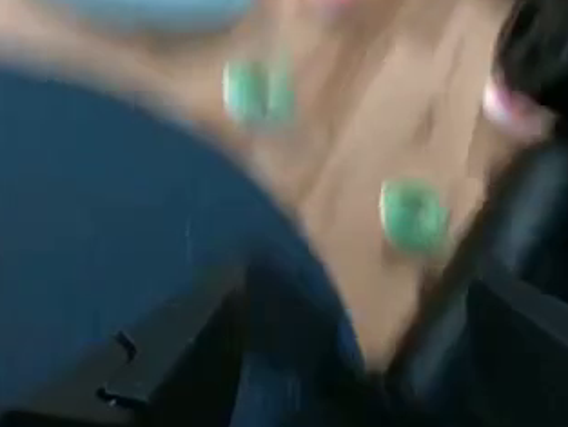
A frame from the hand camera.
<question>What is the depth value of the surface at (510, 329) (inches)? Leave out the unit.</question>
<answer>3.4</answer>
<question>At what distance from the camera does the surface at (438, 169) appear (inches)? Leave out the unit.</question>
<answer>17.2</answer>
<question>What distance is the surface at (251, 80) from the camera at (inches)? Leave out the unit.</question>
<answer>15.9</answer>
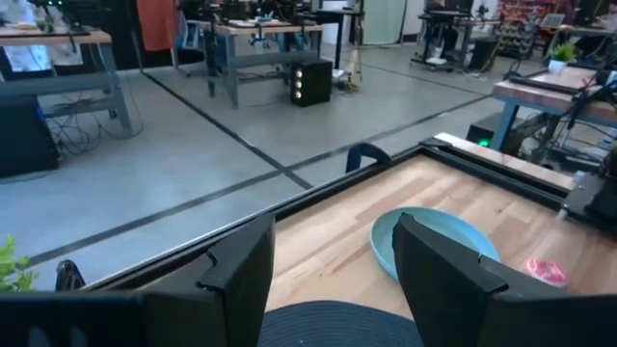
<question>What is the depth value of the surface at (253, 162) (inches)? Leave out the unit.</question>
<answer>108.0</answer>
<question>At what distance from the camera does the surface at (367, 118) appear (inches)? Leave out the unit.</question>
<answer>148.3</answer>
<question>What distance is the surface at (466, 66) from the camera at (inches)? Leave out the unit.</question>
<answer>211.8</answer>
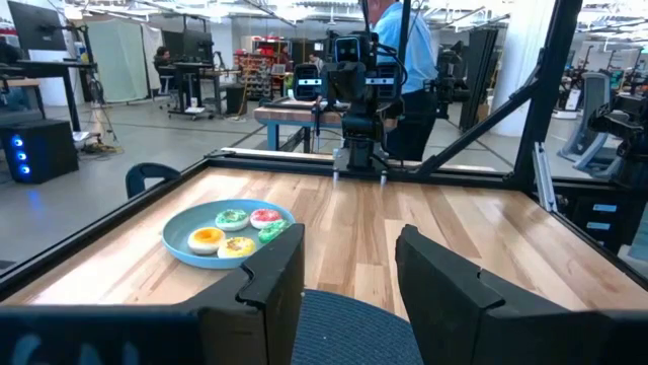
<question>What is the depth value of the surface at (69, 211) (inches)? Leave out the unit.</question>
<answer>102.3</answer>
<question>At what distance from the camera does the surface at (110, 39) appear (inches)? Leave out the unit.</question>
<answer>135.7</answer>
<question>What distance is the surface at (64, 229) from the camera at (inches)? Leave out the unit.</question>
<answer>91.9</answer>
